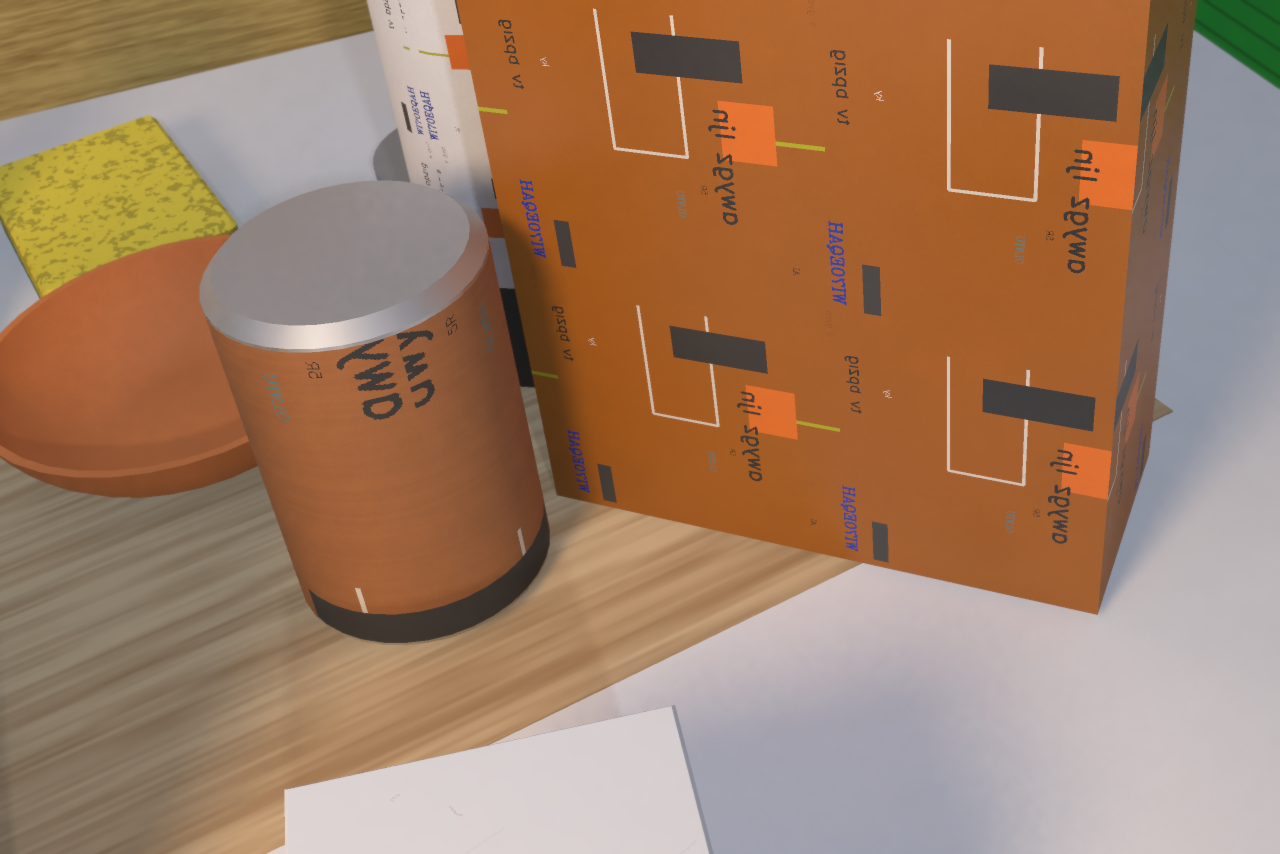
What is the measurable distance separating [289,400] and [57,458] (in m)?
0.162

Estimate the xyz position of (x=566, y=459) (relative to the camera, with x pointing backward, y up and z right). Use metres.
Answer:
(-0.476, -0.010, -0.022)

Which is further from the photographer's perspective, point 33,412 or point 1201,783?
point 33,412

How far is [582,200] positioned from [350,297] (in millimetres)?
66

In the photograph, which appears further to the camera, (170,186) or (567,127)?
(170,186)

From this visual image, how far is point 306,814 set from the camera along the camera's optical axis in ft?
0.961

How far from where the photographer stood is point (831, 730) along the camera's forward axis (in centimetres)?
40.8

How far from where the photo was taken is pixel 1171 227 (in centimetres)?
41.9

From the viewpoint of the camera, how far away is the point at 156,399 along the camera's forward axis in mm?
547

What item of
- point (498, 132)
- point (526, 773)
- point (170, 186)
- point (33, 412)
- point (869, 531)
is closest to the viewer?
point (526, 773)

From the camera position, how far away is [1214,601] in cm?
42.6

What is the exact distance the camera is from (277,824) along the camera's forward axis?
1.328 ft

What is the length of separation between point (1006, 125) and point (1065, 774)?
15.7cm

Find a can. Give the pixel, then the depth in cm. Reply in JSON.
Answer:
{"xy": [382, 407], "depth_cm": 39.2}

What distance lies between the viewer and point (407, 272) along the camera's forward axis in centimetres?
39.2

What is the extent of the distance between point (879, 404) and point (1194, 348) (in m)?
0.152

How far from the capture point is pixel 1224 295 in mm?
529

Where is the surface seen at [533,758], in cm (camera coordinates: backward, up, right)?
(-29.7, -6.1, -2.0)
